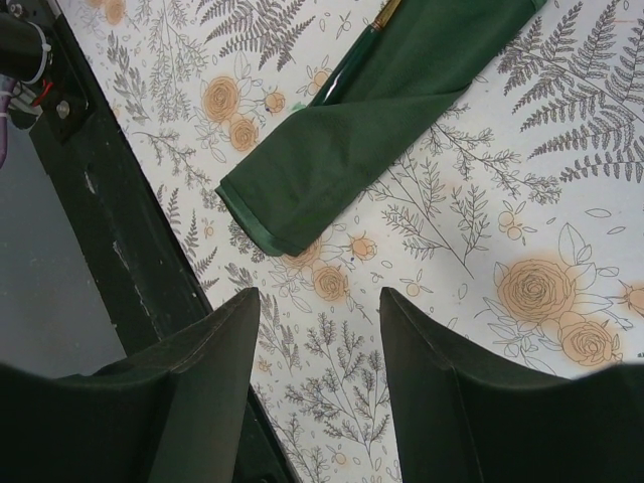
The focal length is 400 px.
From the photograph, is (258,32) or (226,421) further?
(258,32)

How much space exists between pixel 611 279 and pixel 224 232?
28.3 cm

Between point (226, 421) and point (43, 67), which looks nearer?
point (226, 421)

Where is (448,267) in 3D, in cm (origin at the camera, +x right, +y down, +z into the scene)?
(8.5, 1.4, 26.7)

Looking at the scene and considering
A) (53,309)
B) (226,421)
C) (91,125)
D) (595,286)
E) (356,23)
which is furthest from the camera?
(53,309)

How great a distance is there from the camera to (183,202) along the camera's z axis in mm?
369

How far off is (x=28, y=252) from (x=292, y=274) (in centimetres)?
38.0

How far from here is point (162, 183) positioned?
14.93 inches

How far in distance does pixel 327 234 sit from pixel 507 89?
0.156 meters

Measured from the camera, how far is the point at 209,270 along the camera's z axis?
0.358 meters

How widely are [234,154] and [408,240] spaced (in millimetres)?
167

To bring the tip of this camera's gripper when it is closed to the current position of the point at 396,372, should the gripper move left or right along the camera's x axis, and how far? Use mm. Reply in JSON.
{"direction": "right", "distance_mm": 23}

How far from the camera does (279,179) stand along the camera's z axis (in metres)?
0.285

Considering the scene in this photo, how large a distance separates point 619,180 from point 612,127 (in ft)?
0.101

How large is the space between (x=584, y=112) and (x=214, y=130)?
0.909ft

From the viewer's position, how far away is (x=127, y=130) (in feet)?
1.307

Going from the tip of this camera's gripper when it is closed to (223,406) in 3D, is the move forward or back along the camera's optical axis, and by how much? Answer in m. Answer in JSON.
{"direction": "back", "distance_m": 0.053}

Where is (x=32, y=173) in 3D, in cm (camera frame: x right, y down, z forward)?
(-35.2, -8.8, 47.5)

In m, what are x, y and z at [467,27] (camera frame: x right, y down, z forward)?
(0.088, -0.132, 0.237)

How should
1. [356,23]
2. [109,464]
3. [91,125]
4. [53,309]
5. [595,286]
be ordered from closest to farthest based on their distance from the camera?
1. [109,464]
2. [595,286]
3. [356,23]
4. [91,125]
5. [53,309]

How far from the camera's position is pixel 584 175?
231 mm

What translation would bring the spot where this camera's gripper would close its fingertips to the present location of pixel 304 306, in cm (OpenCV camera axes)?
(-1.3, 2.9, 16.8)

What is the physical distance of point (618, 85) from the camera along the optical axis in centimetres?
22.2

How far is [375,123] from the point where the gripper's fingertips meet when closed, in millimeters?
152

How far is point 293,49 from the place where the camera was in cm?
31.2

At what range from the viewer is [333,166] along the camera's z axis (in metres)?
0.272
